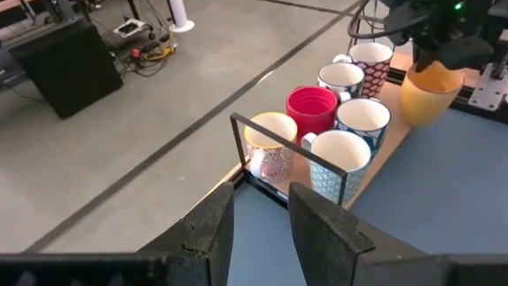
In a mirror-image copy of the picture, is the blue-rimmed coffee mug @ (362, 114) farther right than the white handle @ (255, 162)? no
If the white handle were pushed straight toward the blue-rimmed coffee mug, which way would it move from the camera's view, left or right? right
